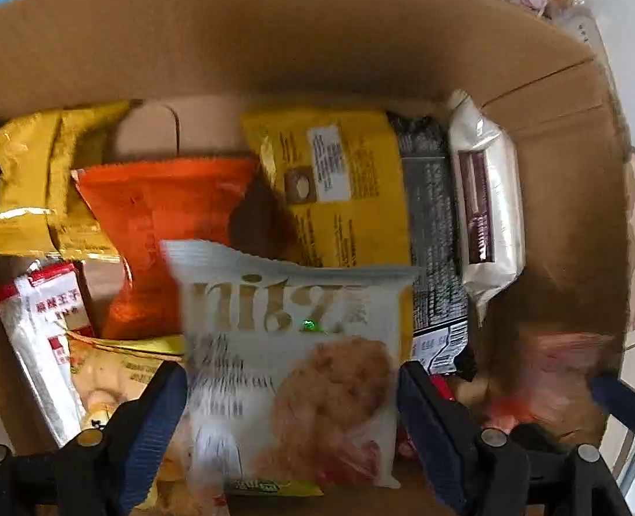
quick q: the spot at <424, 139> farther from cam than the orange packet at <165, 230>?
yes
Of the white cranberry oat cookie packet at <293, 370> and the spot at <452, 482>, which lies nearer to the camera?
It's the spot at <452, 482>.
Which is nearer to the camera, would you say: the spot at <115, 193> or the spot at <241, 214>?
That would be the spot at <115, 193>.
Find the depth of the spot at <96, 175>. (Unit: inches)
About 5.1 inches.
What's the depth of the spot at <463, 369> in this frame? (Unit: inches)
Looks like 7.7 inches.
Measure the straight-line distance from the orange packet at <165, 230> to the white cranberry oat cookie packet at <293, 370>. (Unit: inches)
Roughly 3.0 inches.
Please tell me the depth of the spot at <82, 292> as seen from the camera. (Unit: inches)
The camera is 6.2 inches from the spot at <82, 292>.
